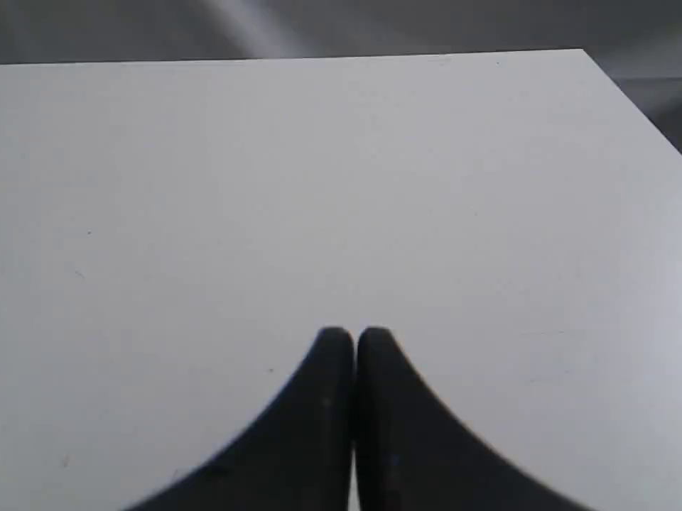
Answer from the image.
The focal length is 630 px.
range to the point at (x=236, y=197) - 46.1 centimeters
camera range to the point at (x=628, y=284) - 40.5 centimeters
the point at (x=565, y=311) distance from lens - 38.1 centimeters
